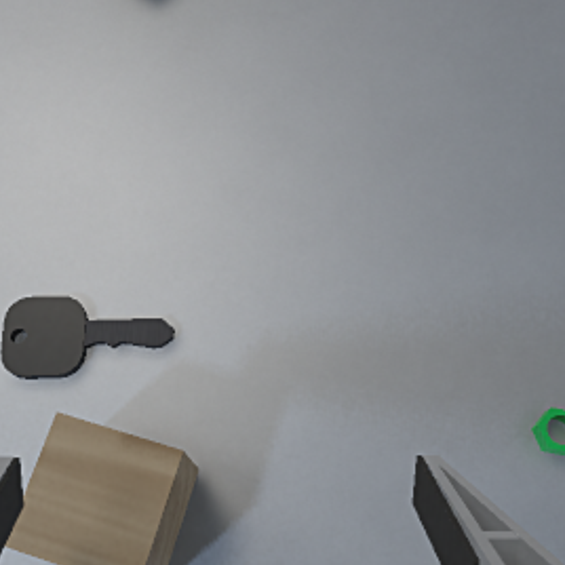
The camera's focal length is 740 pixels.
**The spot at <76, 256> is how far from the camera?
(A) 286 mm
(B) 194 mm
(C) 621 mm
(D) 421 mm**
(B) 194 mm

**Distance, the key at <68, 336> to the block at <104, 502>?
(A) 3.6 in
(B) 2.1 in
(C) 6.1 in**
(B) 2.1 in

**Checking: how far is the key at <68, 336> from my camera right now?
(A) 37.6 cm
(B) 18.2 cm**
(B) 18.2 cm

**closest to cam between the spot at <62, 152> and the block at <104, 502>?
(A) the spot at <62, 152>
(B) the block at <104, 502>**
(B) the block at <104, 502>

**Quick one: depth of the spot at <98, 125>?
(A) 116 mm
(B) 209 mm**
(B) 209 mm

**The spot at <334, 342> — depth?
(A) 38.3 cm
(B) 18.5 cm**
(B) 18.5 cm

